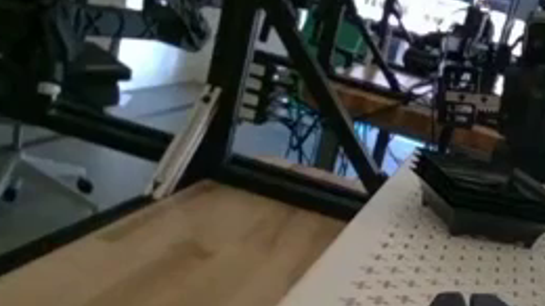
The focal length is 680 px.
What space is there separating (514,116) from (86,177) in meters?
2.81

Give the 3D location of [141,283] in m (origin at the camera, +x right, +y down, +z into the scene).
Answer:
(-0.095, 0.099, 0.538)

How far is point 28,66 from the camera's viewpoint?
0.91 metres

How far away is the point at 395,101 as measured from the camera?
1.84 meters

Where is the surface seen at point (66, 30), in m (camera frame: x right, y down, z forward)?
(-0.242, -0.146, 0.912)

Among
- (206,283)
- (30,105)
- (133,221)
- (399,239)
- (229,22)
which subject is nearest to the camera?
(399,239)

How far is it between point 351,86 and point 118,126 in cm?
111.4

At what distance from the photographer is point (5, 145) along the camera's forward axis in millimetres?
3468

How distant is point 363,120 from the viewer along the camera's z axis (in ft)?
6.06

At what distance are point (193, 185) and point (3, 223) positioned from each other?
80.52 inches

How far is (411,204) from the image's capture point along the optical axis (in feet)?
1.09

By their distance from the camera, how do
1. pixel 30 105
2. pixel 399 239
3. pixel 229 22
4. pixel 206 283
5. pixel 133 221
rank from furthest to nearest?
pixel 30 105
pixel 229 22
pixel 133 221
pixel 206 283
pixel 399 239

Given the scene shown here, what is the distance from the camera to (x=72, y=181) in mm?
3127

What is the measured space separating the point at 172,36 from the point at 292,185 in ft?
1.12

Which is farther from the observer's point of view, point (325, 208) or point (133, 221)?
point (325, 208)

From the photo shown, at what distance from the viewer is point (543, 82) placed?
0.56 meters

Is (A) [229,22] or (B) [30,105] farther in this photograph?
(B) [30,105]

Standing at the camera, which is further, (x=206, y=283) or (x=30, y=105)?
(x=30, y=105)

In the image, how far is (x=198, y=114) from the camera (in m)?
0.79

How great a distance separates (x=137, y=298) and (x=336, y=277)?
12.38 inches

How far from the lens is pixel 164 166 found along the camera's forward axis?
2.492 ft

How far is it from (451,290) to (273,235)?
46.2 cm

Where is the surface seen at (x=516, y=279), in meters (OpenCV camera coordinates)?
(0.099, 0.051, 0.263)
